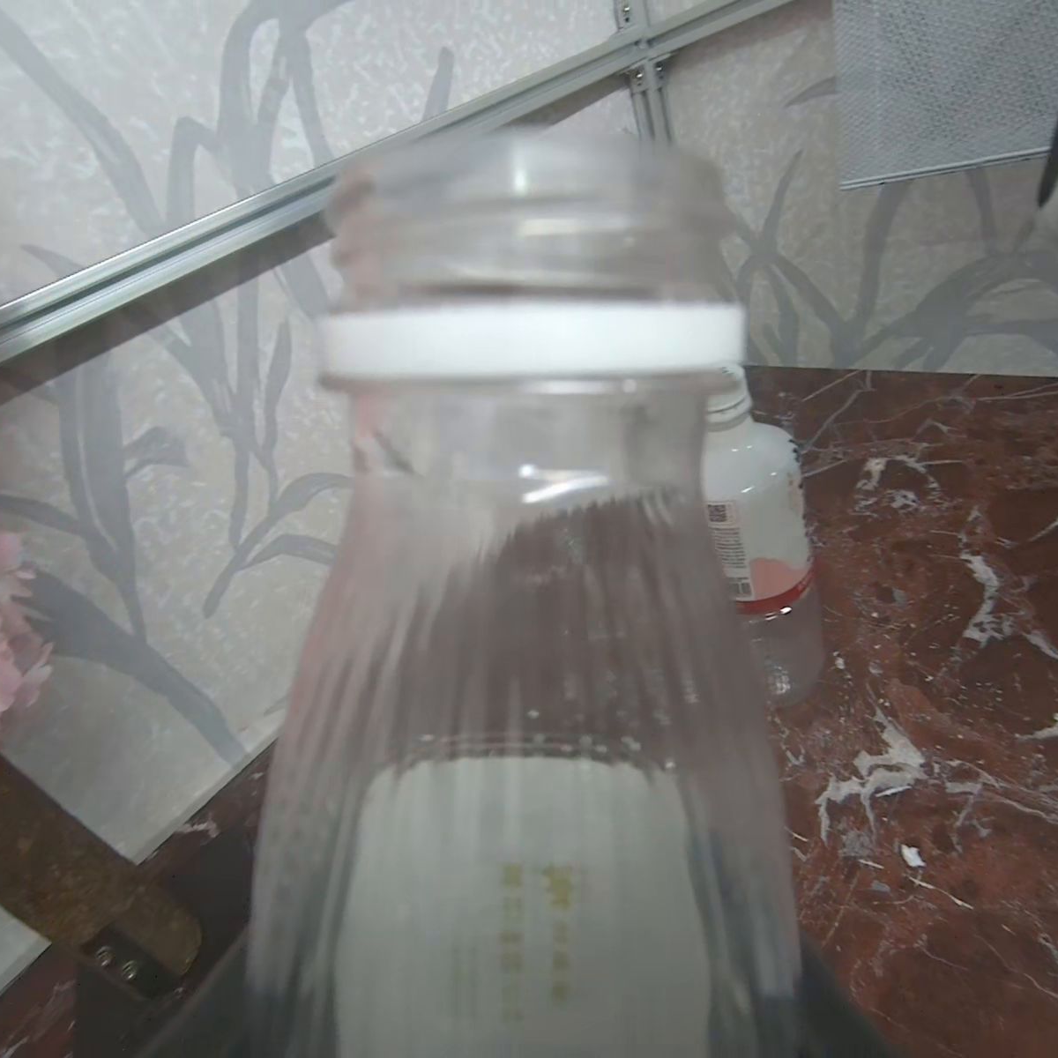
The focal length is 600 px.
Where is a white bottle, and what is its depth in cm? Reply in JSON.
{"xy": [750, 472], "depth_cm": 32.6}
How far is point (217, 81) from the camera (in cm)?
48.6
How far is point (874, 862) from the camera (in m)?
0.332
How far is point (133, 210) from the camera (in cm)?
46.7
